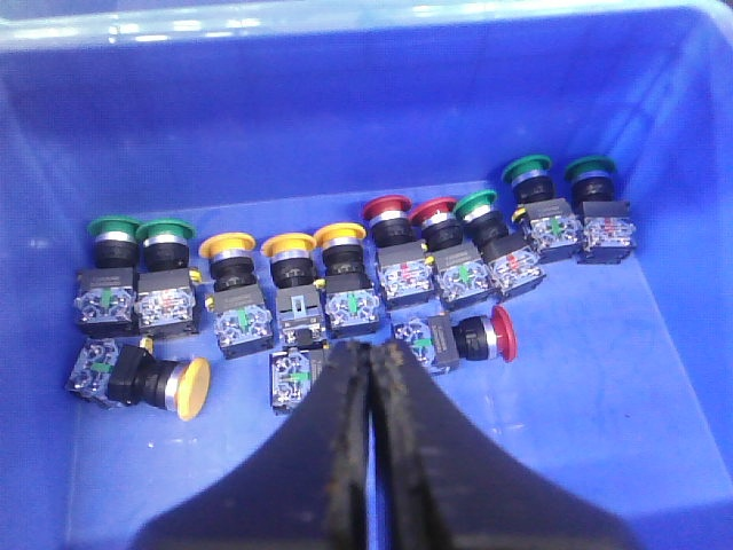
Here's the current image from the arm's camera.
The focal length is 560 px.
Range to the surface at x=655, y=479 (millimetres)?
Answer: 352 mm
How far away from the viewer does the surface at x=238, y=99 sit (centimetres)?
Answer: 33.6 cm
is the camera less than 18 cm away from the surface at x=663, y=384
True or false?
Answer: false
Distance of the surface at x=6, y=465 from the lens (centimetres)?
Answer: 27.1 cm
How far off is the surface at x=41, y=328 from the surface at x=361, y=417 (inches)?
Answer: 11.5 in
